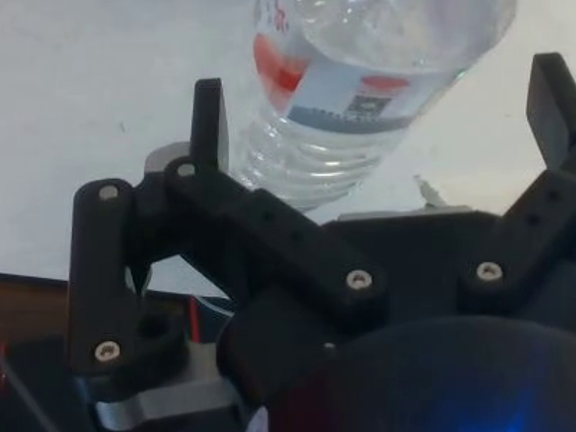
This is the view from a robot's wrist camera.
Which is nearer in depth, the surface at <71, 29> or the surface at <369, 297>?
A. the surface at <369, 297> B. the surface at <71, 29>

A.

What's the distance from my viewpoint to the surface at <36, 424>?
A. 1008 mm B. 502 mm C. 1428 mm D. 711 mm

C.

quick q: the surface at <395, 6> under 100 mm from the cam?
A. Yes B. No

B.

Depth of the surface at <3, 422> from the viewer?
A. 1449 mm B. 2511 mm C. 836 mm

A.

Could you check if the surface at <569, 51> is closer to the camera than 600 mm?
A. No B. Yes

B.

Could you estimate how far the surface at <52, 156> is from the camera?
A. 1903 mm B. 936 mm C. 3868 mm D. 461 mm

D.

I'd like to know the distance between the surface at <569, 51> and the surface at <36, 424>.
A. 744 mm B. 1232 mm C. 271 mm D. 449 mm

B.

